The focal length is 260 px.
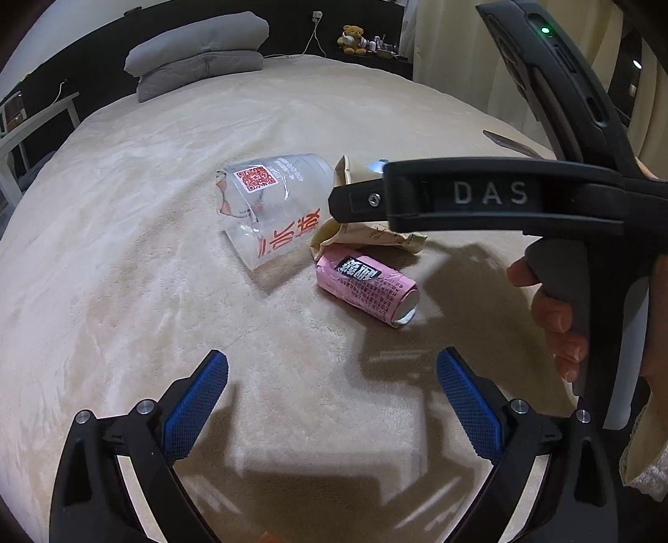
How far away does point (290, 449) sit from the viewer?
108mm

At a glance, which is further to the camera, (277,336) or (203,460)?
(277,336)

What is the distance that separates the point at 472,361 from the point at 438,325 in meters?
0.034

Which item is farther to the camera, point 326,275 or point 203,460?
point 326,275

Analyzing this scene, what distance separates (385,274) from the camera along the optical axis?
14.8cm

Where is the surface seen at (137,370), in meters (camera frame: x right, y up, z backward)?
(-0.123, -0.061, -0.121)

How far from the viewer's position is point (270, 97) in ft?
1.549

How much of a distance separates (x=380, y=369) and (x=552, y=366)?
0.142m

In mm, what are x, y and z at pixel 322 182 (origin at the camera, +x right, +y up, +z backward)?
(-7, 58, -164)

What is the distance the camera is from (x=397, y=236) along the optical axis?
0.541ft

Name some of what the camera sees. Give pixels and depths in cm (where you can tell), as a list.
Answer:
- beige blanket (162, 294): 15.9 cm
- pink snack packet (366, 286): 15.0 cm
- clear plastic cup (265, 213)
- crumpled brown paper bag (371, 235): 15.9 cm

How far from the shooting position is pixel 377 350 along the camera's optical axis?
0.147 meters

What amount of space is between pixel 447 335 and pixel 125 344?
0.705ft

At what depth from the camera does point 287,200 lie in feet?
0.476

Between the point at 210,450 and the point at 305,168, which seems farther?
the point at 305,168

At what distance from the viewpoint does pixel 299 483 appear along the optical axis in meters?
0.097

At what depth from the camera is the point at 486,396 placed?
0.234 feet

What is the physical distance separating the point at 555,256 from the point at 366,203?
0.284ft
